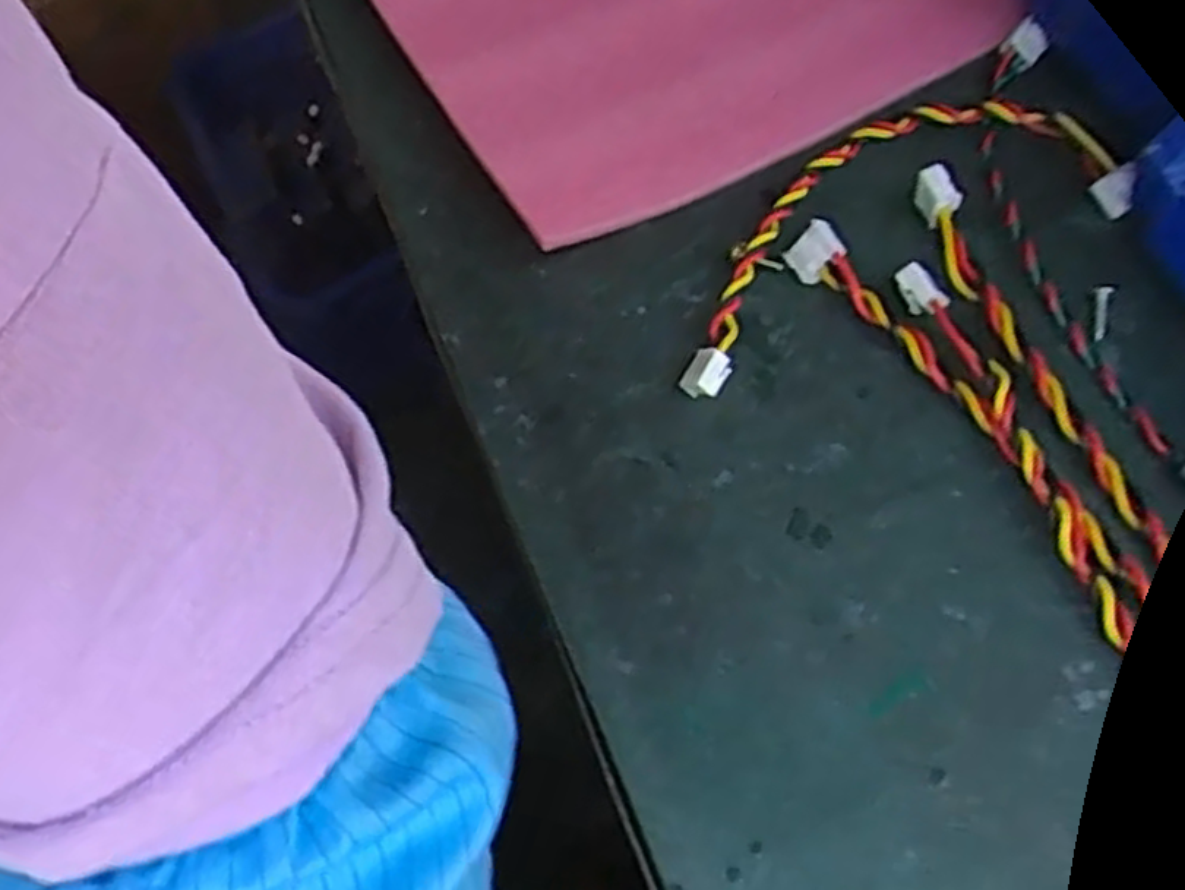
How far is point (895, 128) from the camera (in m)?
0.350
